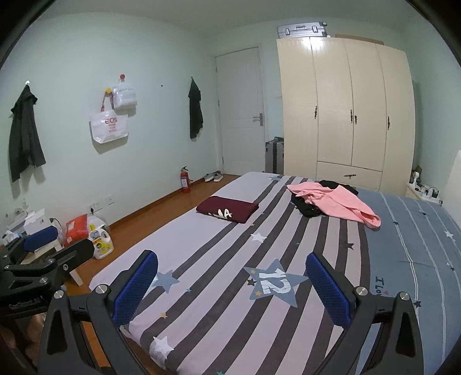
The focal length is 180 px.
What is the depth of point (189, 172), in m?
2.51
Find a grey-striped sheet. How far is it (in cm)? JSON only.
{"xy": [215, 330], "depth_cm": 34.4}
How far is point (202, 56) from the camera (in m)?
2.13
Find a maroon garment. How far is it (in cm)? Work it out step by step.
Location: (226, 208)
Edges: (199, 204), (252, 214)
Size in the image = sqrt((252 - 199)^2 + (214 - 204)^2) = 54 px
Real size: about 28.7 cm
Distance = focal length * real size / size in the image = 180 * 28.7 / 54 = 95.7 cm
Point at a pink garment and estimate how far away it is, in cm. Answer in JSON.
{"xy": [340, 203], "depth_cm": 85.2}
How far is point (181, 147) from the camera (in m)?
2.31
